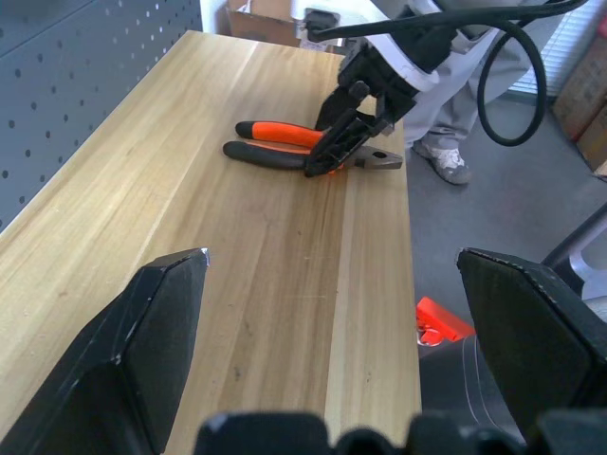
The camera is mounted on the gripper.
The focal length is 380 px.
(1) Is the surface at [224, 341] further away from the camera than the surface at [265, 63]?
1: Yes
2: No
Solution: 2
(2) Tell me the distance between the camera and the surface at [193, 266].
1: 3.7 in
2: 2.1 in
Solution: 1
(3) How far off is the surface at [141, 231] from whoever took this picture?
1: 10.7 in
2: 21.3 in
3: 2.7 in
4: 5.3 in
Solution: 1
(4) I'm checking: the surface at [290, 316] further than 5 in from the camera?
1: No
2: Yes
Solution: 2
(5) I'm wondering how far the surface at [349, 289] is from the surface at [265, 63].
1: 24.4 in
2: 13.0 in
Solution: 2
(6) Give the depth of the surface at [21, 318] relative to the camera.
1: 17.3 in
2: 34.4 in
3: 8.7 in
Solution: 3
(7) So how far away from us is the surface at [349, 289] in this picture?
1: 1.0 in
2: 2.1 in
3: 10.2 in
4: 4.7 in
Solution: 3
